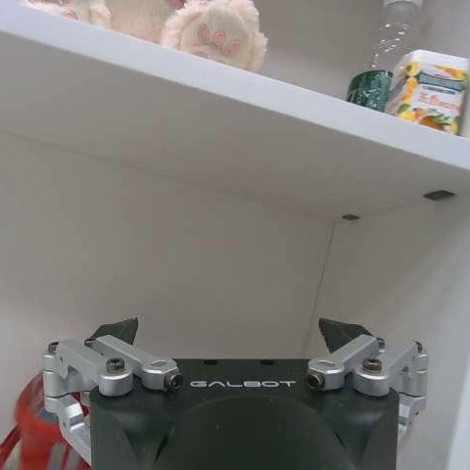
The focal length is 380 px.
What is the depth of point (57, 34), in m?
0.197
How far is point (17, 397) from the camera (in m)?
0.405
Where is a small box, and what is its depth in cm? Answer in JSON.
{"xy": [429, 80], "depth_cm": 26.4}
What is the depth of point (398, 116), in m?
0.266
